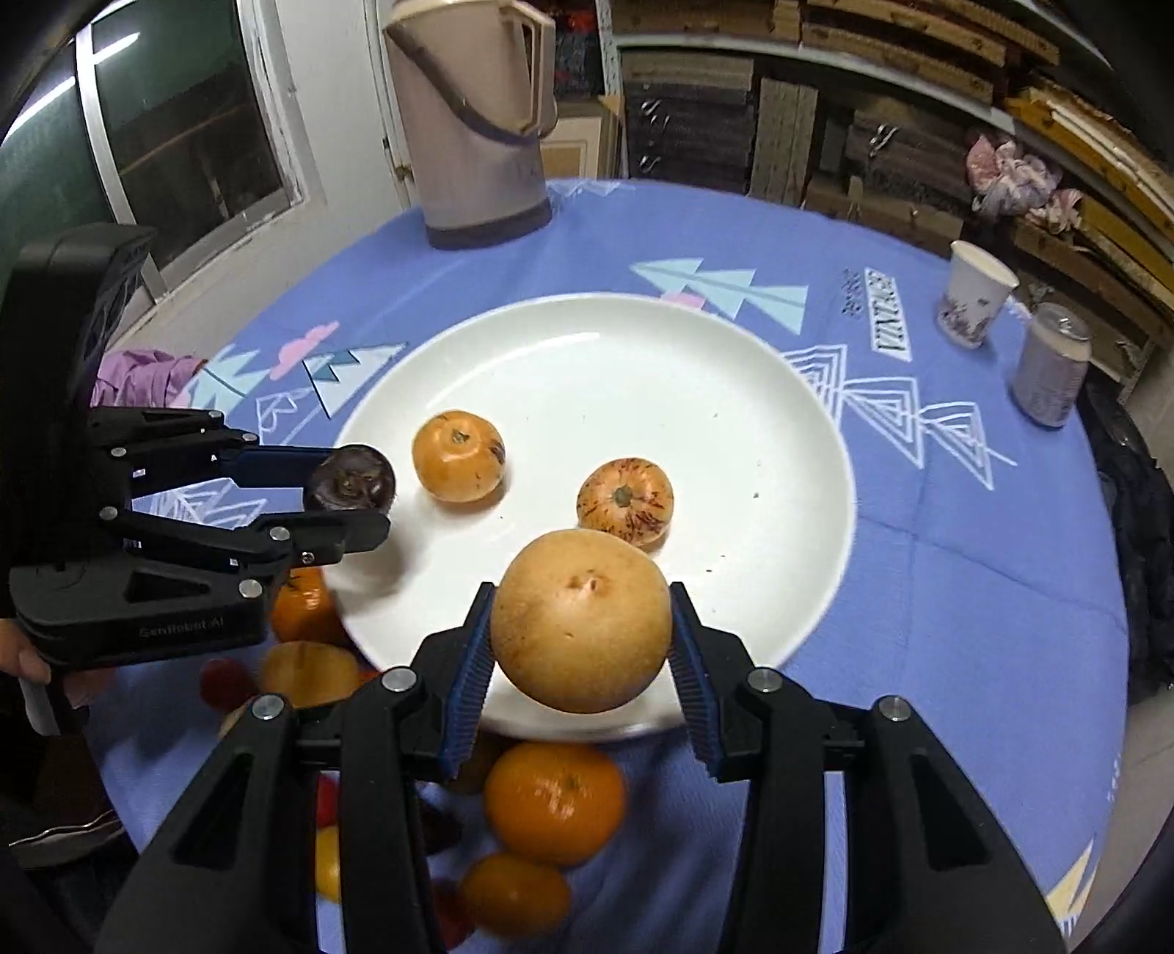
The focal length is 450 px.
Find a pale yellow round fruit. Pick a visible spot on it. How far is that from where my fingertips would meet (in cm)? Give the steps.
Where the fingertips would meet: pixel (583, 607), depth: about 12.9 cm
Pale yellow round fruit: pixel (580, 621), depth: about 9.0 cm
Forward = object depth - fingertip depth = 9.0 - 12.9 = -3.9 cm
Right of the fingertips: about -0.1 cm
Down from the fingertips: about -0.8 cm
Total distance = sqrt(forward^2 + right^2 + down^2) = sqrt((-3.9)^2 + (-0.1)^2 + (-0.8)^2) = 4.0 cm
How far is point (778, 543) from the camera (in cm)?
18.7
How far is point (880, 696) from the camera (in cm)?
14.6
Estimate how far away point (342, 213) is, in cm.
111.6
